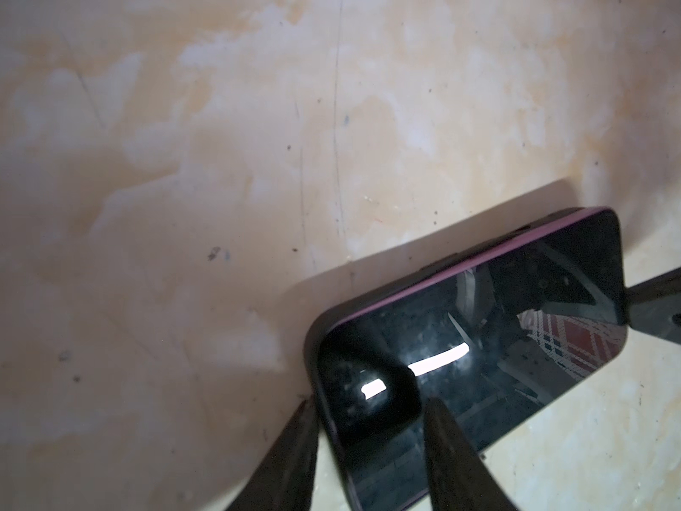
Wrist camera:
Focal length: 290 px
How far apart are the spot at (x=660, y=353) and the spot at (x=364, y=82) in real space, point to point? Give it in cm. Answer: 24.5 centimeters
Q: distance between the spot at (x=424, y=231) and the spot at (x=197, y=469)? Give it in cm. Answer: 10.3 centimeters
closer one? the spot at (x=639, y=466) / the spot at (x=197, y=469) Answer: the spot at (x=197, y=469)
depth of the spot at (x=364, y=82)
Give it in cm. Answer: 9.7 centimeters
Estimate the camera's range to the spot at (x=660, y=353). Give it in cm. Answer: 16.7 centimeters
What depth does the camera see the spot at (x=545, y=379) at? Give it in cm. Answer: 11.1 centimeters
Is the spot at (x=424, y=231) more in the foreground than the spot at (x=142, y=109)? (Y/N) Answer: N
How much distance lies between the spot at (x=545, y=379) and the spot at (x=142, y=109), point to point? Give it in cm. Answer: 16.3 centimeters
